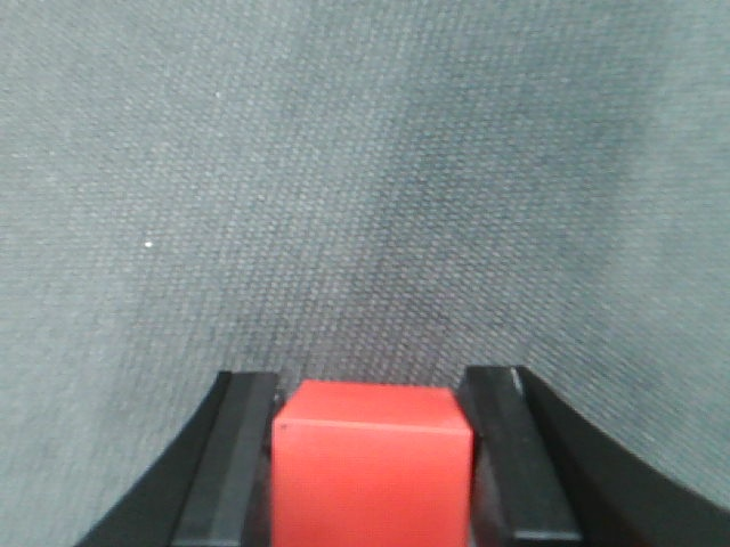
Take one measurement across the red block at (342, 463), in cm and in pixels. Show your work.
Real size: about 3.2 cm
Edge pixels: (273, 463), (470, 463)
Size in the image = 470 - 273 = 197 px
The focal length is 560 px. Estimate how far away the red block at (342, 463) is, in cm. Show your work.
Depth = focal length * real size / size in the image = 560 * 3.2 / 197 = 9.1 cm
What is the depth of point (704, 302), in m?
0.13
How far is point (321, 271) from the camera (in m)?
0.13
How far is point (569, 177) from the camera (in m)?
0.13
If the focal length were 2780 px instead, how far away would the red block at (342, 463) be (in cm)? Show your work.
Depth = focal length * real size / size in the image = 2780 * 3.2 / 197 = 45.2 cm
